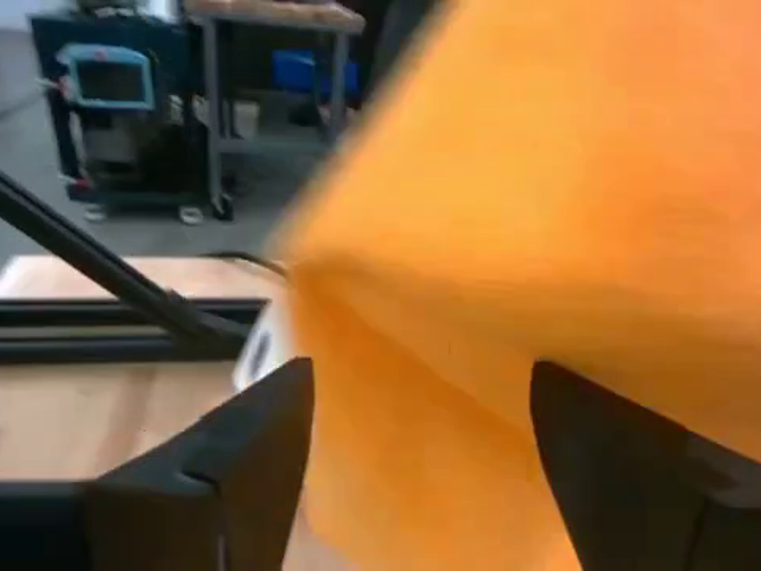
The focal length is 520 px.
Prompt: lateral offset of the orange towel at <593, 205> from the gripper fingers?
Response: Right: 1.3 in

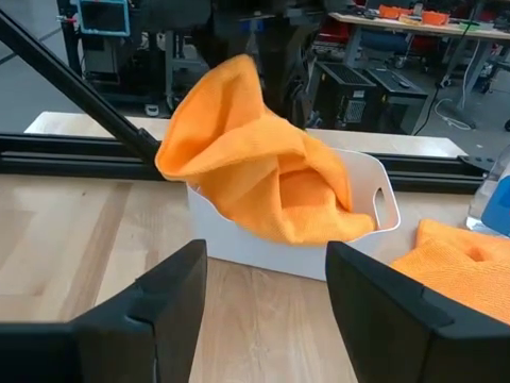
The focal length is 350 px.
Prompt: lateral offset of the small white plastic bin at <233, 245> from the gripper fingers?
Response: Left: 0.6 in

